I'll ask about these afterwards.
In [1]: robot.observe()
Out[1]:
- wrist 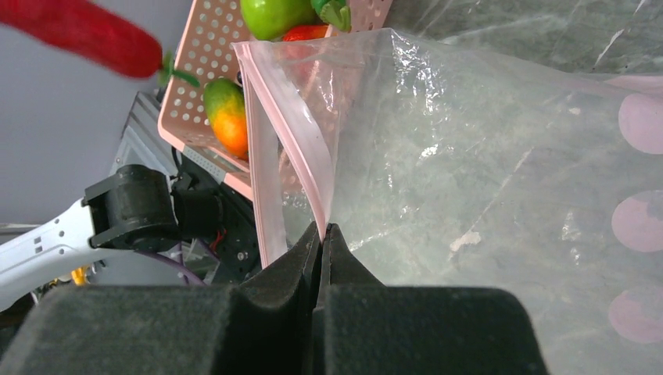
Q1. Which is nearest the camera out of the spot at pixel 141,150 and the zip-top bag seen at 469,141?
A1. zip-top bag seen at 469,141

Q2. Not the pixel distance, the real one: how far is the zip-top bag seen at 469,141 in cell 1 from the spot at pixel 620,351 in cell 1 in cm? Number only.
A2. 18.6

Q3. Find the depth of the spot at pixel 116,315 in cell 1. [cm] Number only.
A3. 3.1

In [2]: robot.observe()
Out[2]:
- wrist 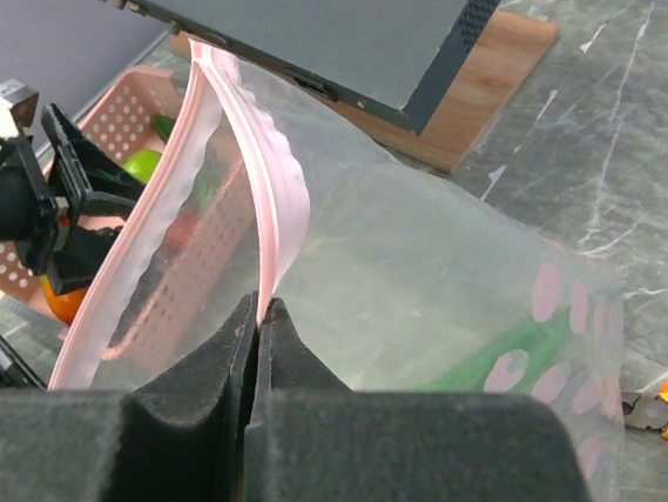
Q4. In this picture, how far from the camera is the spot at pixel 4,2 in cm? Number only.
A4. 56.6

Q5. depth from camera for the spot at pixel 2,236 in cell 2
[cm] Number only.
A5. 33.2

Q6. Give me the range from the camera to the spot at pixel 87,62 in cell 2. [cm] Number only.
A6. 68.7

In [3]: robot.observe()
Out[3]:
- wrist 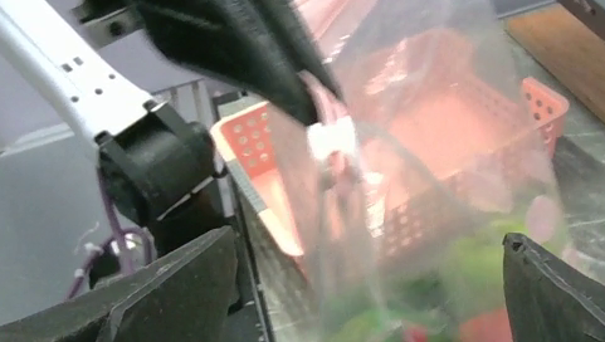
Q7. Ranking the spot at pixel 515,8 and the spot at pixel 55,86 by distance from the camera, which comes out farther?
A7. spot at pixel 515,8

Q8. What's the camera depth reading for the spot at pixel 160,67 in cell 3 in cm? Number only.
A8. 77.6

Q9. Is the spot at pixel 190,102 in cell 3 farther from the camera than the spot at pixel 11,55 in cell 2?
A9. Yes

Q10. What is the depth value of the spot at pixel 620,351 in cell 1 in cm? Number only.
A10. 23.5

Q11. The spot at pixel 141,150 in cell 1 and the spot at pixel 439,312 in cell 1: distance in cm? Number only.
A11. 66.0

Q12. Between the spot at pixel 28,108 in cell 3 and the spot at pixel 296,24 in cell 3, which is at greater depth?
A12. spot at pixel 28,108 in cell 3

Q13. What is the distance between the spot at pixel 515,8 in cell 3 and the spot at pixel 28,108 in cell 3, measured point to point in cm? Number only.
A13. 69.9

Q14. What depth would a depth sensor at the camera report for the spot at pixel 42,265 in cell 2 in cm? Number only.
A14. 35.2

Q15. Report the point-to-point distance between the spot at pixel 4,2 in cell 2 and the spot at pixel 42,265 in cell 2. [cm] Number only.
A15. 41.8

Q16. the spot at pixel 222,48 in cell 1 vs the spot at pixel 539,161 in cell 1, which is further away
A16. spot at pixel 222,48 in cell 1

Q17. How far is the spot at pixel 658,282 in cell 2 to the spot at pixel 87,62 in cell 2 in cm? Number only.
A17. 72.1

